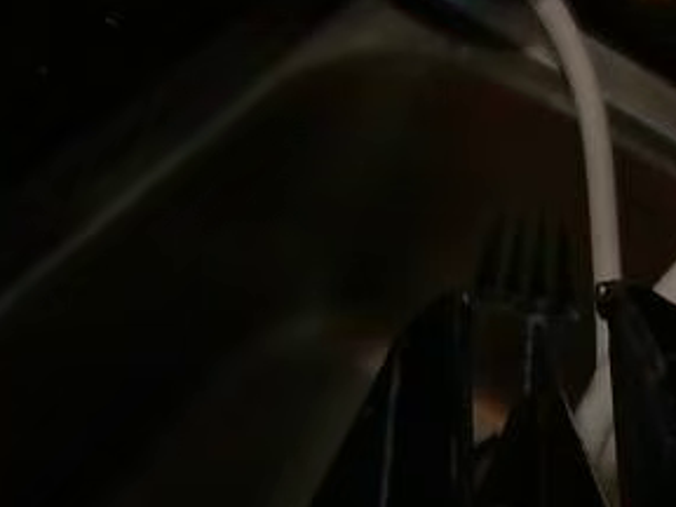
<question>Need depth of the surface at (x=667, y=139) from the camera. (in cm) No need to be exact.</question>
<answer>30 cm</answer>
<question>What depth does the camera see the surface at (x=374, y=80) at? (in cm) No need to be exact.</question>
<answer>32 cm</answer>
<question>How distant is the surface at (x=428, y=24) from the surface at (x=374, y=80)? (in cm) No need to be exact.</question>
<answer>3 cm</answer>
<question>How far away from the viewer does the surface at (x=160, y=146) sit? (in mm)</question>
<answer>263 mm</answer>
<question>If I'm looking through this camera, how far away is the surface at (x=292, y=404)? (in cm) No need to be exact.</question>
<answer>40 cm</answer>
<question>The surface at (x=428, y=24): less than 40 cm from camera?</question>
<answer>yes</answer>
